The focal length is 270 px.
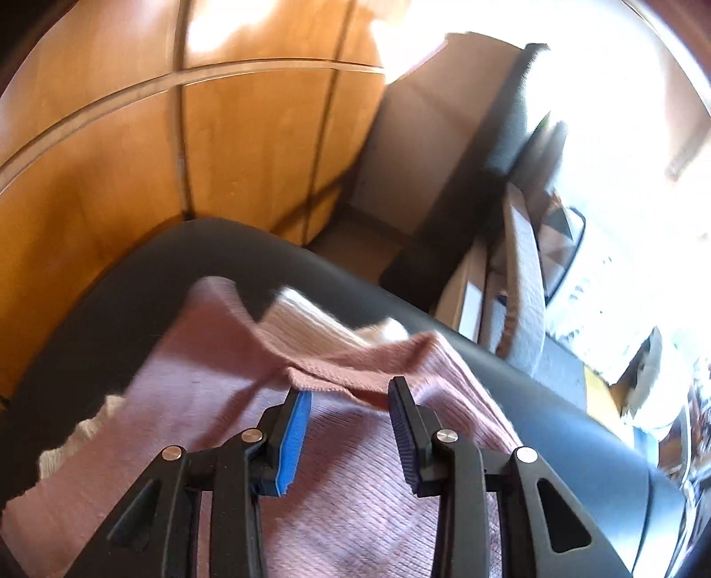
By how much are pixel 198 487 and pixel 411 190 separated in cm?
92.5

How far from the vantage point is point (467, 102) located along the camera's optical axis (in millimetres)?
546

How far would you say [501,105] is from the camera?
47.7cm

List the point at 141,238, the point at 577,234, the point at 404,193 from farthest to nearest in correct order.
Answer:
the point at 404,193 → the point at 577,234 → the point at 141,238

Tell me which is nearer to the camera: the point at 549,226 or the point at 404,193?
the point at 549,226

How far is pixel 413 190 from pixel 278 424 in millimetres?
887

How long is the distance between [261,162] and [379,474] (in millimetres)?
458

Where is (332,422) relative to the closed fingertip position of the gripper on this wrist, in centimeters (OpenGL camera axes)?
(-1.1, -3.8, -3.4)

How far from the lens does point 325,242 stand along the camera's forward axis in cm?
104.8

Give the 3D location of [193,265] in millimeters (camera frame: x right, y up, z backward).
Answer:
(-178, 50, -272)

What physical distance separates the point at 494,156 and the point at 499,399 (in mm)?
620

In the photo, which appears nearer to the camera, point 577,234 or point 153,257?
point 153,257

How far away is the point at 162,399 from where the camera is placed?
175 millimetres

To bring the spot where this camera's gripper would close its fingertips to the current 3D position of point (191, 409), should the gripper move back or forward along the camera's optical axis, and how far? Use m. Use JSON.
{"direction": "forward", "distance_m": 0.041}

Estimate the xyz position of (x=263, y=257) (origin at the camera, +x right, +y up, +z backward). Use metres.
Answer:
(-0.099, 0.059, -0.296)

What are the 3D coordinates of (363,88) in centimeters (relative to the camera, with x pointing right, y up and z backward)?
(3.6, 57.4, -53.4)

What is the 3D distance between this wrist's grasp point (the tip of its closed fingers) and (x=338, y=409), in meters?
0.048

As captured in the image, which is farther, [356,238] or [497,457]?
[356,238]

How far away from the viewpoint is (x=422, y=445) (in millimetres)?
72

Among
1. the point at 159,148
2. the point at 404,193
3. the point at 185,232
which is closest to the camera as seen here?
the point at 159,148

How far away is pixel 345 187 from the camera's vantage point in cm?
90.8

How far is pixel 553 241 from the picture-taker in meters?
0.495

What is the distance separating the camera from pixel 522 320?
0.360 m

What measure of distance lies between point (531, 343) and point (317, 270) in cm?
32.3

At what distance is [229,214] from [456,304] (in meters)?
0.512

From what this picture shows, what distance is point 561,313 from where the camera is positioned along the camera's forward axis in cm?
48.2

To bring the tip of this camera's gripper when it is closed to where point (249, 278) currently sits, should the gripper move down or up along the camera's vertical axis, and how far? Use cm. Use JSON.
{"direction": "up", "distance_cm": 6.7}
